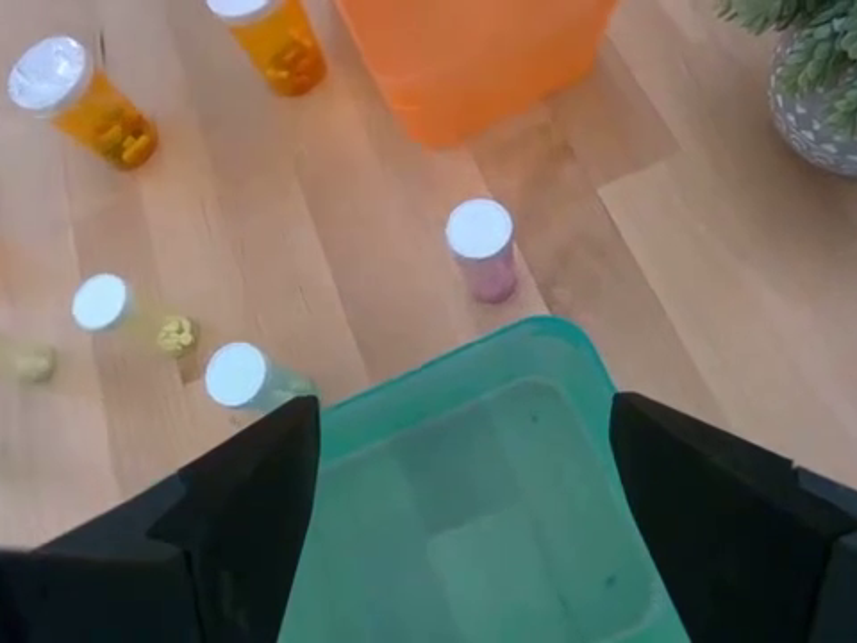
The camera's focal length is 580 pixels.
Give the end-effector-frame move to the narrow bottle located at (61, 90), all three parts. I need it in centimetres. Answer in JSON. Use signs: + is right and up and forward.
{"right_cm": -19.5, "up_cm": 6.3, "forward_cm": 22.0}
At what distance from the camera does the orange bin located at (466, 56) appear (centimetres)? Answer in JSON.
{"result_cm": 25.5}
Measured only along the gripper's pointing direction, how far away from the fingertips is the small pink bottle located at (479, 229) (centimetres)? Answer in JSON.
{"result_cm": 13.3}
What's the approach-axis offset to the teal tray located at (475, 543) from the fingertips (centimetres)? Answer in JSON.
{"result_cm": 10.8}
